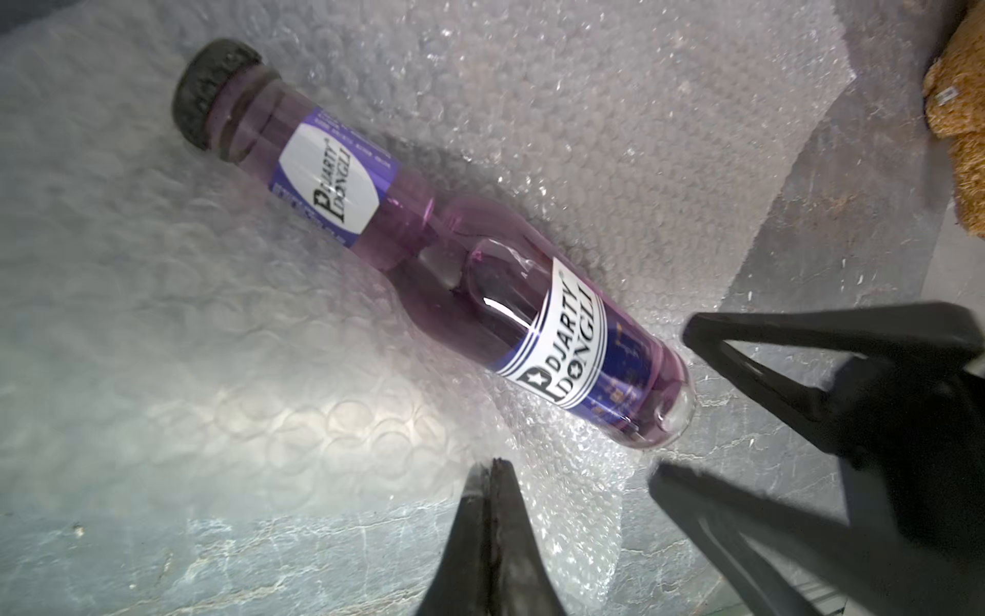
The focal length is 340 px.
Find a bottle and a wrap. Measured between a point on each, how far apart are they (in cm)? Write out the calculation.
Bottle: at (452, 266), depth ≈ 10.3 cm
Wrap: at (586, 132), depth ≈ 17.9 cm
Offset across the image ≈ 9.4 cm
Depth offset = 17.9 − 10.3 = 7.6 cm
Straight-line distance = √(offset across the image² + depth offset²) = √(9.4² + 7.6²) = 12.1 cm
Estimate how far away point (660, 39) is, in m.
0.19
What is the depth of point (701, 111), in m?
0.21
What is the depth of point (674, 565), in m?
0.28
